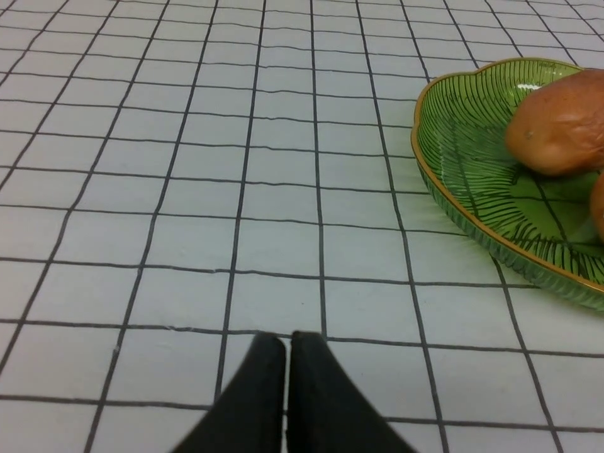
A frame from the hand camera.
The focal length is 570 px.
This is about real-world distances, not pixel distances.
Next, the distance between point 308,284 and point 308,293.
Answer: Somewhere around 0.6 centimetres.
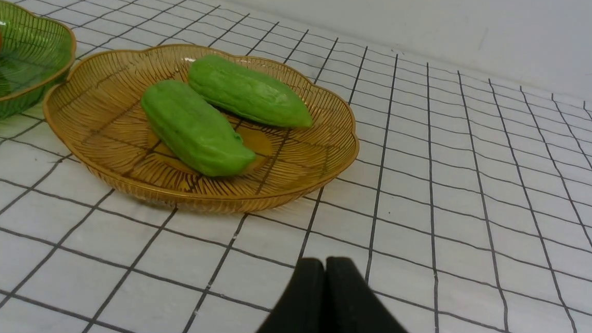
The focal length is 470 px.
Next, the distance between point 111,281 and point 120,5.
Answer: Somewhere around 50.7 centimetres.
